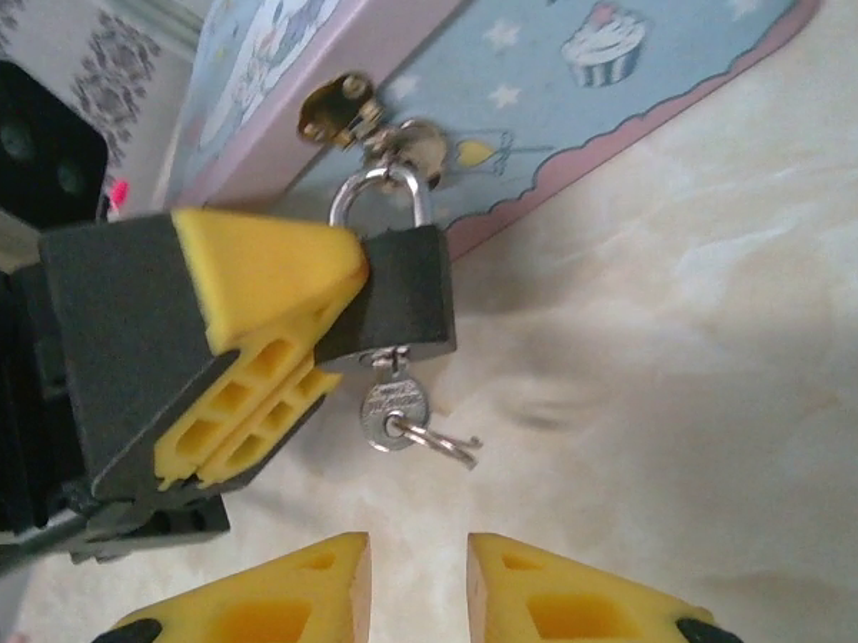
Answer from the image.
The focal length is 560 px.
To reach the pale-blue cartoon tin box seen at <645, 86> from the image centre, should the gripper move towards or away from the image's right edge? Towards.
Sliding the pale-blue cartoon tin box seen at <645, 86> straight sideways out of the frame, which way is the shorter trip, left or right? Right.
